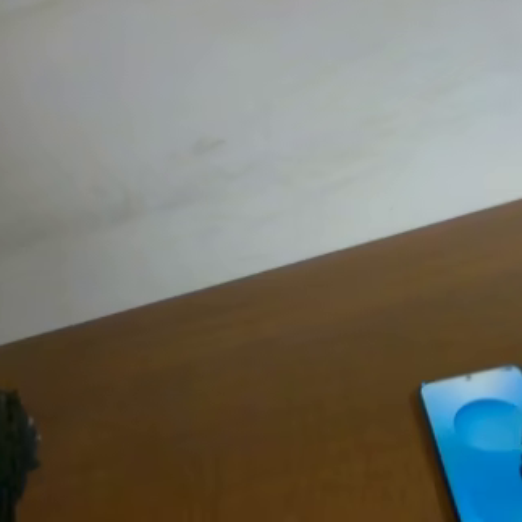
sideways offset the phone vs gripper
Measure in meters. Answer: 0.135 metres to the right, approximately.
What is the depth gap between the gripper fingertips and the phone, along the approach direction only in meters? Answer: Approximately 0.203 metres.
